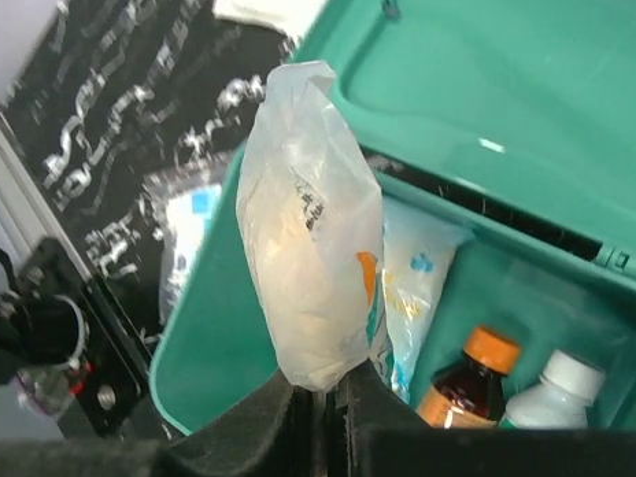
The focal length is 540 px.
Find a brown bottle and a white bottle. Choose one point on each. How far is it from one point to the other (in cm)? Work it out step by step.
Brown bottle: at (461, 392), depth ≈ 29.1 cm
White bottle: at (559, 400), depth ≈ 27.2 cm
Difference across the image ≈ 4.6 cm
Depth difference = 29.1 - 27.2 = 1.9 cm
Straight-line distance = √(difference across the image² + depth difference²) = √(4.6² + 1.9²) = 5.0 cm
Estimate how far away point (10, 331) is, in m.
0.395
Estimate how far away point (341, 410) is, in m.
0.094
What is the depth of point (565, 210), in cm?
20.9
